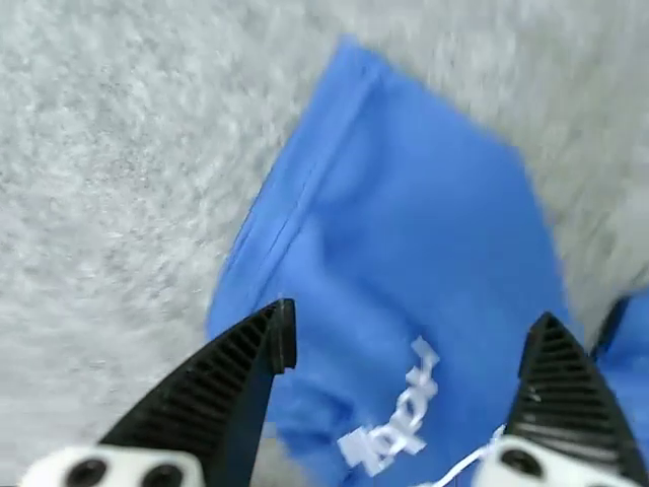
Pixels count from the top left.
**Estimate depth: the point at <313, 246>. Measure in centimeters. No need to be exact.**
18cm.

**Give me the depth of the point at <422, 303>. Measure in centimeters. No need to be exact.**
19cm.

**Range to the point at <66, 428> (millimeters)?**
209mm.

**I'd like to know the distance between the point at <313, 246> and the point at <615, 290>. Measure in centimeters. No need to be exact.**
13cm.

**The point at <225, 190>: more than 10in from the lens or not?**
No.

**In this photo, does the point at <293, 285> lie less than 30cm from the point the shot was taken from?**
Yes.

